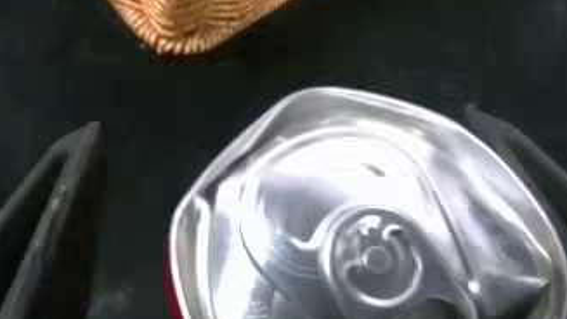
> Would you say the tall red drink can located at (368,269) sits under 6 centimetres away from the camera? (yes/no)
No.
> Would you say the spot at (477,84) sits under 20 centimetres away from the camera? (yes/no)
No.
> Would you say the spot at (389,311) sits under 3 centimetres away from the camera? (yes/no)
No.
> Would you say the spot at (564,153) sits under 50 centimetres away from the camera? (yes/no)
Yes.
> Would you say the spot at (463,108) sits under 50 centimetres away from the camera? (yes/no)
Yes.
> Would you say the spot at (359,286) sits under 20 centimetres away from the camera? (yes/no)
Yes.
